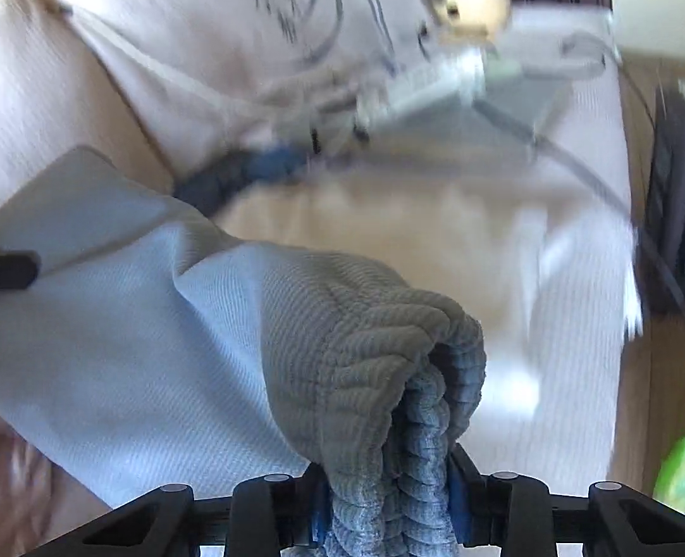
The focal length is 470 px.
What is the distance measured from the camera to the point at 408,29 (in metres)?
1.293

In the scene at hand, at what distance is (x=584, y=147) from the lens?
0.545 meters

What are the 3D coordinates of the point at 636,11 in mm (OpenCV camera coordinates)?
(1777, -1806, 2240)

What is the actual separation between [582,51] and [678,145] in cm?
57.8

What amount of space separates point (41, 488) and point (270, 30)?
916 mm

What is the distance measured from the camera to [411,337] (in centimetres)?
9.5

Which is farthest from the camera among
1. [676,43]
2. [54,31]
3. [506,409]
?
[676,43]

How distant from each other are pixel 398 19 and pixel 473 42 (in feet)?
0.782

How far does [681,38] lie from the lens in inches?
84.74

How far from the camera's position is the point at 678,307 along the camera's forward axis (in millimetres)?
742

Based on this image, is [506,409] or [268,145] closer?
[506,409]

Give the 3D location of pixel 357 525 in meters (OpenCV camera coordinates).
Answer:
(0.002, 0.055, 0.095)

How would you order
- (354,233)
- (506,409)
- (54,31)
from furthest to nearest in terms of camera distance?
(54,31) > (354,233) > (506,409)

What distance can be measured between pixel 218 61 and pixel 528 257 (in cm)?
71.7

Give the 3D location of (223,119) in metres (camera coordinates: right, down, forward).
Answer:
(-0.210, -0.280, 0.776)

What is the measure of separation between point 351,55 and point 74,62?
0.668m

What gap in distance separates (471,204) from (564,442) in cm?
21.0

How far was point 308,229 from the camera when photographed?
17.28 inches

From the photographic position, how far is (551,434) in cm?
27.3

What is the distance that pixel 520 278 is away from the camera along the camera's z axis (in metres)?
0.307

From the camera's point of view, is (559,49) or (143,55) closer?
(143,55)

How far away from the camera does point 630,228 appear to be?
44.8 centimetres

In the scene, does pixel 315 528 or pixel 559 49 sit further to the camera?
pixel 559 49
